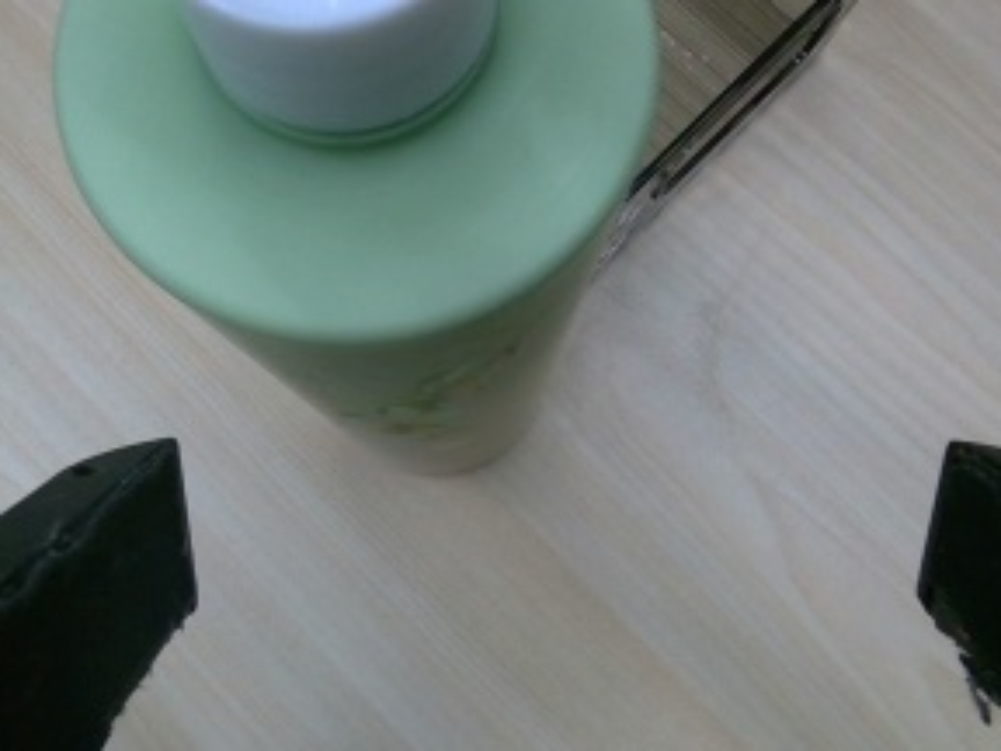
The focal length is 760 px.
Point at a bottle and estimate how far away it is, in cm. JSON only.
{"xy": [359, 210], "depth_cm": 9.1}
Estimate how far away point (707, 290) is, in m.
0.281
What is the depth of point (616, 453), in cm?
27.0
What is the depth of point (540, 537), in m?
0.265
